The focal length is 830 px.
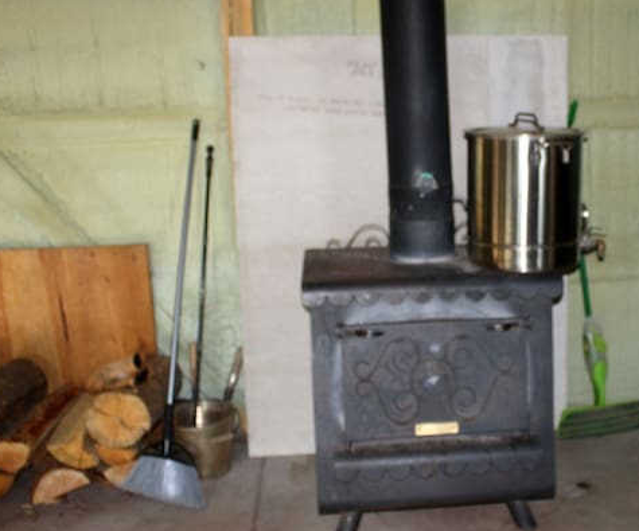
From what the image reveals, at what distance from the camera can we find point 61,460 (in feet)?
8.59

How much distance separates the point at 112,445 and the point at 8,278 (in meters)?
0.74

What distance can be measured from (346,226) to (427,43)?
78 centimetres

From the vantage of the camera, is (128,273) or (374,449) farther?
(128,273)

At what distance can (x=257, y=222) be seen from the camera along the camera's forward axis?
2844mm

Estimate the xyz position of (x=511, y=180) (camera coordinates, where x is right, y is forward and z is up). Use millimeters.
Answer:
(526, 2244, 232)

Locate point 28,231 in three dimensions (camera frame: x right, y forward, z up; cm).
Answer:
(-102, 293, 12)

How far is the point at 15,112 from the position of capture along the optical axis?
286 centimetres

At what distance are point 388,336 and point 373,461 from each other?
35 centimetres

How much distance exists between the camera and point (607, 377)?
3152 millimetres

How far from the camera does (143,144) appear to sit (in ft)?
9.50

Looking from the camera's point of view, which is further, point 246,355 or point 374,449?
point 246,355

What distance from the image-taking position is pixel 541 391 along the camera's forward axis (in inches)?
88.6

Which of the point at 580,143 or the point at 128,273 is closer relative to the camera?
the point at 580,143

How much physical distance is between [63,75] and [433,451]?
1757mm

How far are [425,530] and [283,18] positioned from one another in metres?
1.74

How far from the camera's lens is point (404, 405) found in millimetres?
2237

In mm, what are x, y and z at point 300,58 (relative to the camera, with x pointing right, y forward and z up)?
(-62, 2770, 691)

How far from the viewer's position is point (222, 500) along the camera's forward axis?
2635mm

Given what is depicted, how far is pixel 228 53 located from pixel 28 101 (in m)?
0.71

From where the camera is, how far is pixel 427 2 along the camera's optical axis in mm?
2255
